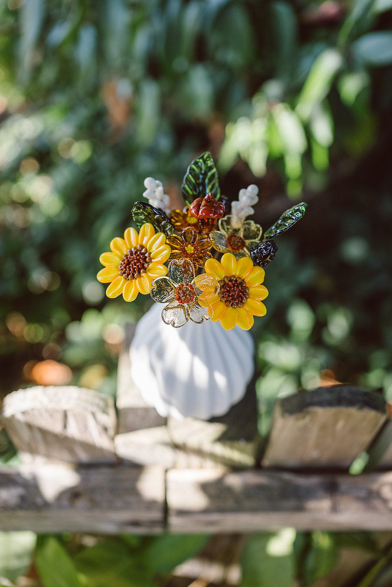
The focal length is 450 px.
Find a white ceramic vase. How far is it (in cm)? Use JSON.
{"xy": [190, 365], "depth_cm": 29.5}
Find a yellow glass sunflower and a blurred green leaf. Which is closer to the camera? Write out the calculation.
Yellow glass sunflower: at (134, 262), depth ≈ 24.8 cm
Blurred green leaf: at (318, 81), depth ≈ 46.8 cm
Compare the depths: 24.8 < 46.8
Closer: yellow glass sunflower
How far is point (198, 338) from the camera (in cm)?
29.3
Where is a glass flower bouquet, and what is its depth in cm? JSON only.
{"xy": [193, 290], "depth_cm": 24.6}
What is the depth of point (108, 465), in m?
0.342
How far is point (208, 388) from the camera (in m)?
0.299
